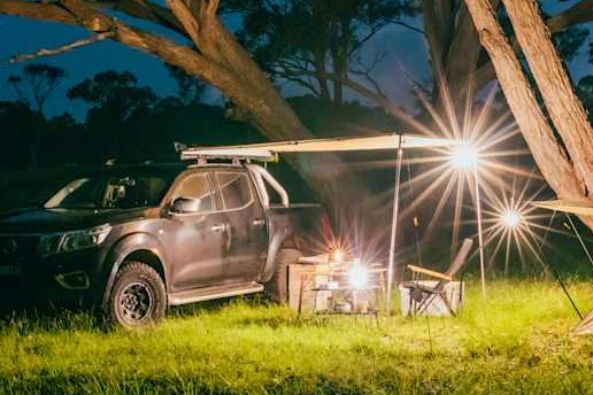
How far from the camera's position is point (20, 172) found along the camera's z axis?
34.9 metres

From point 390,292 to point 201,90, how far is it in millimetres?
37269

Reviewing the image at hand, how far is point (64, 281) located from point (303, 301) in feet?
8.02

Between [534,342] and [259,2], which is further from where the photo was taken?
[259,2]

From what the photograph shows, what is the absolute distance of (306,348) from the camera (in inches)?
308

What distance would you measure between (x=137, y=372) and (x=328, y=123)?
25491 millimetres

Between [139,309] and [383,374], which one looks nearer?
[383,374]

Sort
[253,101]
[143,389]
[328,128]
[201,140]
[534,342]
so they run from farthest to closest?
[201,140], [328,128], [253,101], [534,342], [143,389]

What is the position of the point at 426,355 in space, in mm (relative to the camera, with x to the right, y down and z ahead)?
(1046, 1258, 7490)

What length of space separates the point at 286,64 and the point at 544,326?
16.8 metres

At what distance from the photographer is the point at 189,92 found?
45458 mm

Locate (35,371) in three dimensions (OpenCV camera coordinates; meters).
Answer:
(-1.86, 1.24, 6.98)

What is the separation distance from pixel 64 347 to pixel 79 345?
0.15 metres

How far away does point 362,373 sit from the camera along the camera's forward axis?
266 inches

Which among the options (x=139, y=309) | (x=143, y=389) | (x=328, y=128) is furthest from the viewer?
(x=328, y=128)

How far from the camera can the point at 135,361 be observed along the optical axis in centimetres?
737

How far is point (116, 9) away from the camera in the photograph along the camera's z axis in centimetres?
1393

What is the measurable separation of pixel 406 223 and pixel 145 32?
6913 millimetres

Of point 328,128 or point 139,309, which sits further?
point 328,128

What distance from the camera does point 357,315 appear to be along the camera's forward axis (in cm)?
943

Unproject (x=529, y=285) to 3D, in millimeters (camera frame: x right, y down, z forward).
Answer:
(2917, 1101, 11626)

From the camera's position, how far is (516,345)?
25.6ft

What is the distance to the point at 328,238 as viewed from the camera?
11.4 metres
